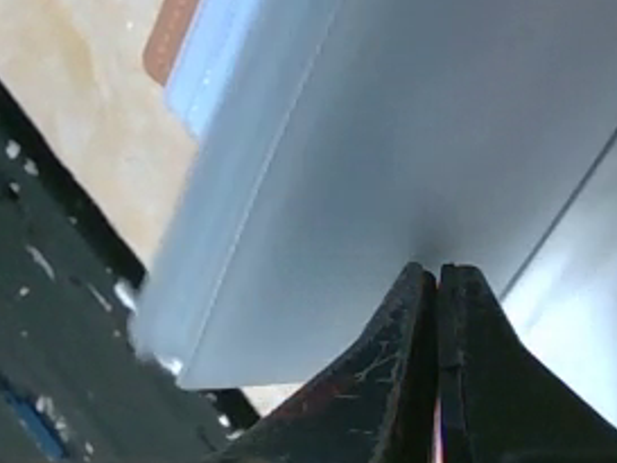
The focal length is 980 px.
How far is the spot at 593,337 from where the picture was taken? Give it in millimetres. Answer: 172 mm from the camera.
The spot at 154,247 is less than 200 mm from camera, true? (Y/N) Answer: N
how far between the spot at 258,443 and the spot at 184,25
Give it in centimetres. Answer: Straight line: 13.5 cm.
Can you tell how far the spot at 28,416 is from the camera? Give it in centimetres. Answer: I'd say 28.4 cm.
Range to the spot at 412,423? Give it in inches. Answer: It's 3.6 in away.
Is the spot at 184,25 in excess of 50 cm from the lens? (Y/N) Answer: N
